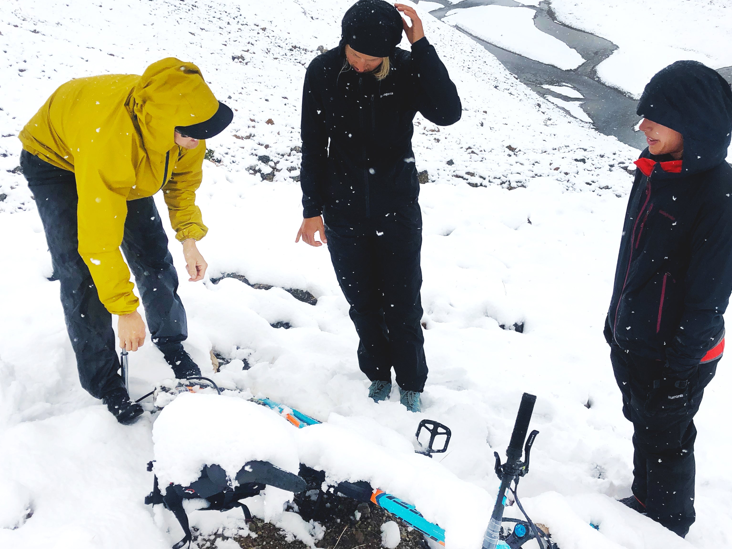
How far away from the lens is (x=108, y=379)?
8.74 ft

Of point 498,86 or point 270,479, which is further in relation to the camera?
point 498,86

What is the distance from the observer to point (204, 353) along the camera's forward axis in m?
3.31

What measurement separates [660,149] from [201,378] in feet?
8.39

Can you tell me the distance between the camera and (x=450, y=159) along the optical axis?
854cm

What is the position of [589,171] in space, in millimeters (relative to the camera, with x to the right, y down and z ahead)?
(3974, -1829, 8934)

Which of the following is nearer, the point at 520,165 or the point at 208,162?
the point at 208,162

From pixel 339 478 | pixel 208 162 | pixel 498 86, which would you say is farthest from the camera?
pixel 498 86

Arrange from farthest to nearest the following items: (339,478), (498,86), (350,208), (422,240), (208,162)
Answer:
(498,86) → (208,162) → (422,240) → (350,208) → (339,478)

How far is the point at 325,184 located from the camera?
2906 mm

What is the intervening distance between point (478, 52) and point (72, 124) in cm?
2028

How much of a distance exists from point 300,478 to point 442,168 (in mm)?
6709

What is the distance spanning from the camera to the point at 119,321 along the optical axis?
7.14 ft

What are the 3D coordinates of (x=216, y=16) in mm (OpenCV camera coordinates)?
(-4446, -7636, 14912)

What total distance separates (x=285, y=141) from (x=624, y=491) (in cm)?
693

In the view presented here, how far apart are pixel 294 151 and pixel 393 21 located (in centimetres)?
566

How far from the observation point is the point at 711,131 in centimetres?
191

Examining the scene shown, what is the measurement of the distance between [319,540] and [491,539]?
992 mm

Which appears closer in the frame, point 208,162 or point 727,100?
point 727,100

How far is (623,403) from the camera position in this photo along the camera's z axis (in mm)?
2556

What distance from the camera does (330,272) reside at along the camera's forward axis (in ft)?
16.2

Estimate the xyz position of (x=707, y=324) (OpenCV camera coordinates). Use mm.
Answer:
(1361, 200, 1985)

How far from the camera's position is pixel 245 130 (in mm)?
8357
